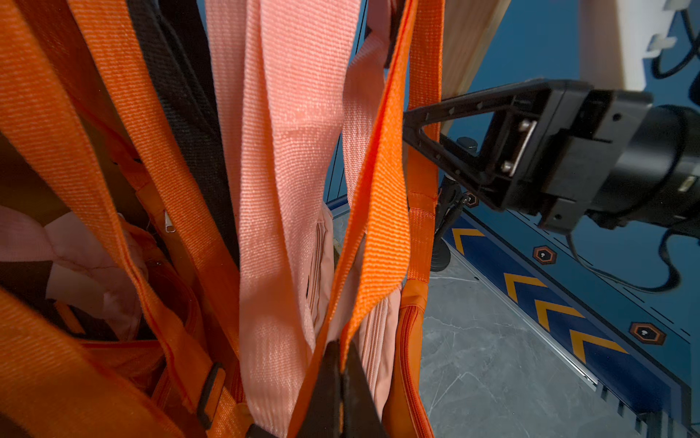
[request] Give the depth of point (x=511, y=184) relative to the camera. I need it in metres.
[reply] Approximately 0.144 metres.
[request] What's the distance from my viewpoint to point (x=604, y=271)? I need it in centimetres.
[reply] Approximately 48.9 centimetres.
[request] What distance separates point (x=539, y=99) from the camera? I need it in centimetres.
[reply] Approximately 12.7 centimetres.
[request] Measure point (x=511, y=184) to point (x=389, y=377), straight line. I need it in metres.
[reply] Approximately 0.220 metres.
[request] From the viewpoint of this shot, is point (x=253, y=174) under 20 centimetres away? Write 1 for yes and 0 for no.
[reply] 1
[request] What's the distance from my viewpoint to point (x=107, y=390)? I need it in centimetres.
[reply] Approximately 12.0 centimetres.
